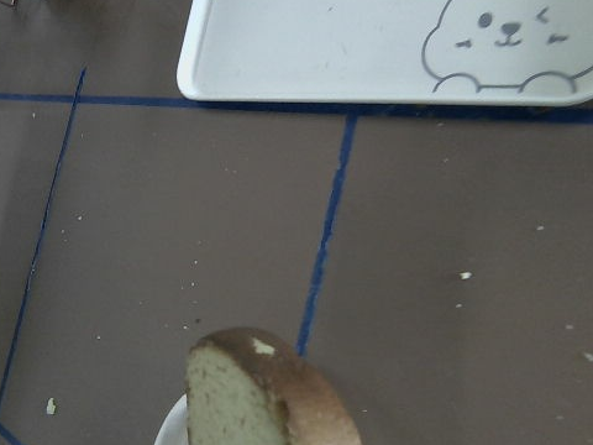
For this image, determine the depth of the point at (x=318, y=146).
455 millimetres

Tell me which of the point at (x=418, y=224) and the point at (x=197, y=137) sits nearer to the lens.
the point at (x=418, y=224)

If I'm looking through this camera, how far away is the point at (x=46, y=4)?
783 millimetres

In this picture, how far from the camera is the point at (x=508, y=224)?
362 millimetres

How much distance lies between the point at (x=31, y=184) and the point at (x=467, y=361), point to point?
596 millimetres

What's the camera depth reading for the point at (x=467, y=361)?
365 millimetres

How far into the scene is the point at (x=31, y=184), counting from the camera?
727 millimetres

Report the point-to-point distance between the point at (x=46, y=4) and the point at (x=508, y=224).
718 millimetres

